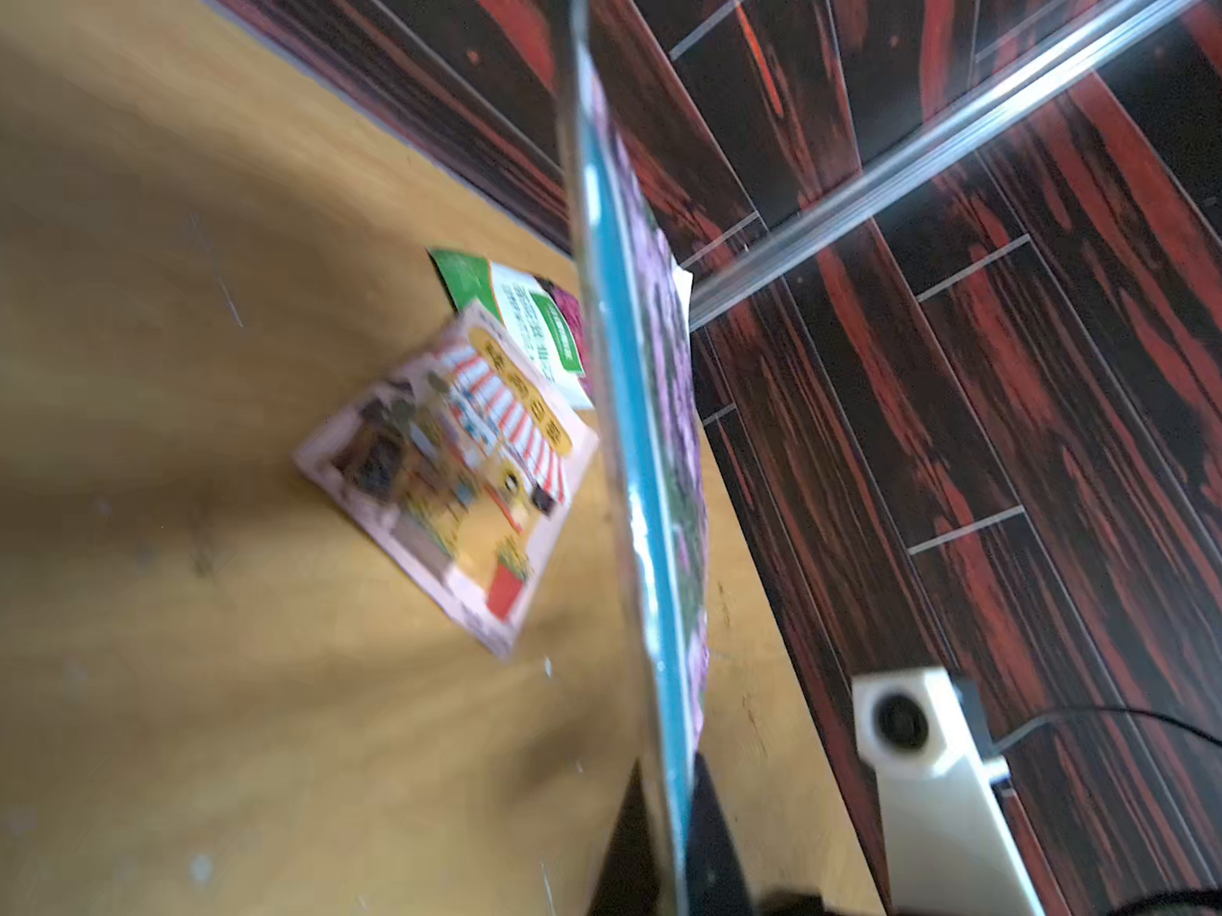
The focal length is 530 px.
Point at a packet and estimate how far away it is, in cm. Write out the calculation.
Pixel: (454, 456)
Endpoints: (382, 379), (549, 553)
Apparent span = sqrt((549 - 382)**2 + (553 - 379)**2) = 241 px
Real span ~ 11.6 cm
Depth = focal length * real span / apparent span = 530 * 11.6 / 241 = 25.5 cm
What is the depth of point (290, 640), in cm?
16.7
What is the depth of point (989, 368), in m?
0.53
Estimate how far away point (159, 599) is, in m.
0.14
